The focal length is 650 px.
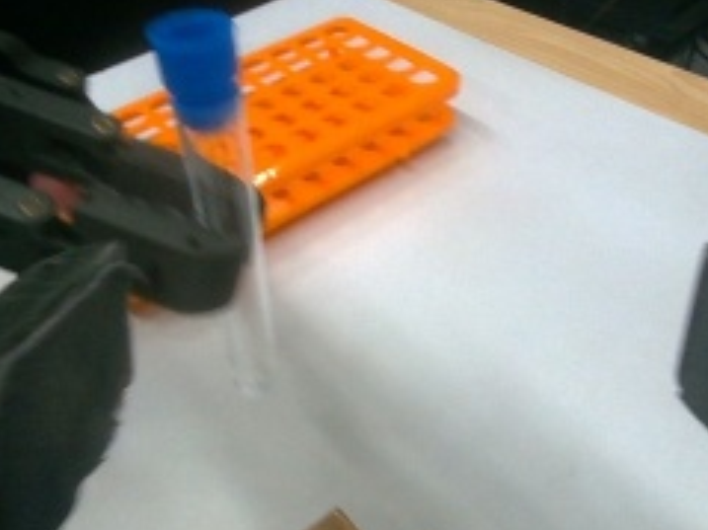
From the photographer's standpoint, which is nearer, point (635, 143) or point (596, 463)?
point (596, 463)

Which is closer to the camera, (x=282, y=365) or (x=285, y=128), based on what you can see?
(x=282, y=365)

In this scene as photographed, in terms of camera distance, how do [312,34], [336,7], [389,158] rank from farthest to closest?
[336,7], [312,34], [389,158]

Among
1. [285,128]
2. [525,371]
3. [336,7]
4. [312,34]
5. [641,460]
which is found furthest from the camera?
[336,7]

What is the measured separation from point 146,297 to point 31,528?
9.1cm

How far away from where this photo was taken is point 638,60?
51.2 cm

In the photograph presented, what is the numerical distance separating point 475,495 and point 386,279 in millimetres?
122

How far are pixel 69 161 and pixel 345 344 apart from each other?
17.9cm

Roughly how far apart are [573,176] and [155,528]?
0.295 meters

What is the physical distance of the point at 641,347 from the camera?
0.990ft

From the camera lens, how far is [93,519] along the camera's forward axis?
26.3cm

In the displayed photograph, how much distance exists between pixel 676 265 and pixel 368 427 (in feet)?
0.599

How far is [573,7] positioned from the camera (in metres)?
1.524

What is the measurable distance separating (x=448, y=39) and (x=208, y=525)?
41.2cm

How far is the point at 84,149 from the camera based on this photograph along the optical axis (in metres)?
0.163

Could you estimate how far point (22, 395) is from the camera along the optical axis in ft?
0.198

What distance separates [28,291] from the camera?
0.238 ft

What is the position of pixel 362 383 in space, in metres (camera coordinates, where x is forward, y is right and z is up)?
(0.299, 0.004, -0.054)

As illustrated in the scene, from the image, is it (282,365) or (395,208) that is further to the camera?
(395,208)

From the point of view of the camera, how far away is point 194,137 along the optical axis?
0.131 metres

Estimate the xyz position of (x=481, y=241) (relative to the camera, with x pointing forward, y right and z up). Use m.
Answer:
(0.357, 0.070, 0.013)

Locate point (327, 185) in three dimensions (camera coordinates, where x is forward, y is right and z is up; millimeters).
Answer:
(371, -16, 46)

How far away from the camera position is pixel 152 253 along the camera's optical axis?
141mm
